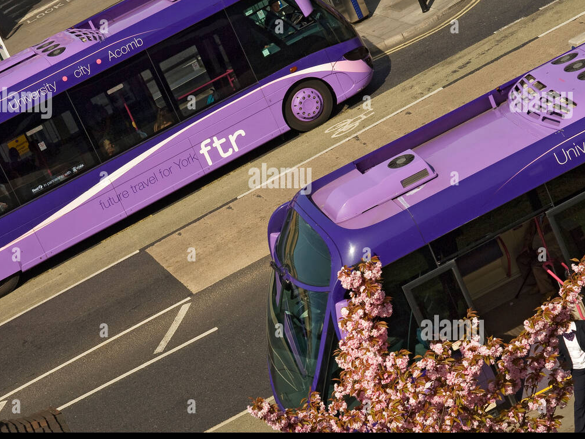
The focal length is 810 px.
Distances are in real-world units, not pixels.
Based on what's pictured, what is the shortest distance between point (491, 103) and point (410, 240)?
241 cm

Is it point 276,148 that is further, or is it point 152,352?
point 276,148

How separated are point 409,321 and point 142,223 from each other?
29.6 ft

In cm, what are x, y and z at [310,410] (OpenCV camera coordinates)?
(14, 158, 678)

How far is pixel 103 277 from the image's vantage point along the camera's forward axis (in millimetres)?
14335

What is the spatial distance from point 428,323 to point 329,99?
9.08 meters

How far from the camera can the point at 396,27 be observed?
19.0 metres

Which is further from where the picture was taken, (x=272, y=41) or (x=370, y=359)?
(x=272, y=41)

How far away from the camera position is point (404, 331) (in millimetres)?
7675

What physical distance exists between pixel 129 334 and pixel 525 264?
6.74m

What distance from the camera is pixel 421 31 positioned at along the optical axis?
18638 mm

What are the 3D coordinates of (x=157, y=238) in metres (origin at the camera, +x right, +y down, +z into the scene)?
(-2.48, 0.34, 14.95)

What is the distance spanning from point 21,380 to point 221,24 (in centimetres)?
710

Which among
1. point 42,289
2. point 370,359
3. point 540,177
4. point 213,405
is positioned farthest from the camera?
point 42,289

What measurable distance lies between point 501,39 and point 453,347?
1155 centimetres

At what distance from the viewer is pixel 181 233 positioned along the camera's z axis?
14.7 meters

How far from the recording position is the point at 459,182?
309 inches

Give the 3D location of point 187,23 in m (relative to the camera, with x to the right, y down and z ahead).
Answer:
(-1.91, -3.57, 14.73)

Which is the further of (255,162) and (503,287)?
(255,162)

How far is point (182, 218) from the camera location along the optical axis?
1524 cm

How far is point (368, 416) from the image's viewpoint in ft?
21.3

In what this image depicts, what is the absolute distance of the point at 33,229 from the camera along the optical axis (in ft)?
48.9

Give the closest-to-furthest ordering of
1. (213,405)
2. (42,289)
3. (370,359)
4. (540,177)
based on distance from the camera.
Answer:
(370,359)
(540,177)
(213,405)
(42,289)
